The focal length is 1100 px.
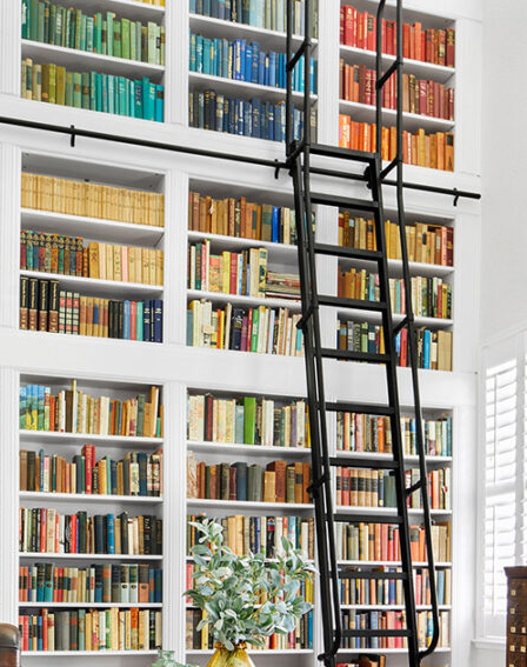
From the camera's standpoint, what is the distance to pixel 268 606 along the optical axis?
3.67 metres

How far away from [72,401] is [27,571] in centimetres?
89

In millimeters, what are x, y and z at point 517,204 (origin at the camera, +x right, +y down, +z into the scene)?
(1424, -722, 6269)

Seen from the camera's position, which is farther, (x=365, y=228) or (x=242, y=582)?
(x=365, y=228)

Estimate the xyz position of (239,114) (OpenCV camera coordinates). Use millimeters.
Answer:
(-134, -1221, 6336)

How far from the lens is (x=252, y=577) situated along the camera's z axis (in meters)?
3.75

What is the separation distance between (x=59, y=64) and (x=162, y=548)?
2.70 metres

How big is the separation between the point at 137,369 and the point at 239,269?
2.78ft

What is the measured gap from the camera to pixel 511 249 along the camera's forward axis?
6278 millimetres

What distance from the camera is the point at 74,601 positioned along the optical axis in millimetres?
5513

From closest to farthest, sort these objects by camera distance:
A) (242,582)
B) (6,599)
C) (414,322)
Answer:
(242,582) < (6,599) < (414,322)

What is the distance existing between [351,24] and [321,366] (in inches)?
89.2

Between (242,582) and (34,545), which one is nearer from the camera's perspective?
(242,582)

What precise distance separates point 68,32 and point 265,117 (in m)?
1.16

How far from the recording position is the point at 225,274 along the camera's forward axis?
617 centimetres

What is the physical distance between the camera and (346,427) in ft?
20.4

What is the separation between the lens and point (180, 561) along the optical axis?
18.8 ft

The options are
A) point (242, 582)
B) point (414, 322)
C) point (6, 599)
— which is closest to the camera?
point (242, 582)

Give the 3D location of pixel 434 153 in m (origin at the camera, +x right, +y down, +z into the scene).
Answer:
(1.03, -1.07, 6.73)

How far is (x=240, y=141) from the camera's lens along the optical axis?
247 inches

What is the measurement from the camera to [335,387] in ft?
20.6

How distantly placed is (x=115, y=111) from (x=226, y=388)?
5.27 ft

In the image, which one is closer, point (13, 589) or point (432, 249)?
point (13, 589)
